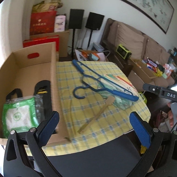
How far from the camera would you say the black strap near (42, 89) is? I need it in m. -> About 0.264 meters
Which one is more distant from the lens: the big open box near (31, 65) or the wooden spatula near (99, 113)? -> The big open box
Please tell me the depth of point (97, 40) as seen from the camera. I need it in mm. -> About 1116 millimeters
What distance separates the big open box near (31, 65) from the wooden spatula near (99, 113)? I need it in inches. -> About 15.9 inches
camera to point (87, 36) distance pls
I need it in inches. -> About 39.5 inches
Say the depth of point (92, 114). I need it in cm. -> About 25.7 centimeters
